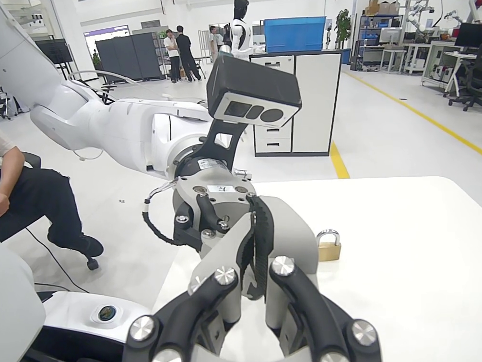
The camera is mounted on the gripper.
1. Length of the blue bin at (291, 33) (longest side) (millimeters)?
485 millimeters
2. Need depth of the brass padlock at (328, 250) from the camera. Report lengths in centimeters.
36.1 centimeters
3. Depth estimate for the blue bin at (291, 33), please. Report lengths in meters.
1.874 meters
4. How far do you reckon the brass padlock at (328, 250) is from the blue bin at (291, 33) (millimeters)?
2174 millimeters
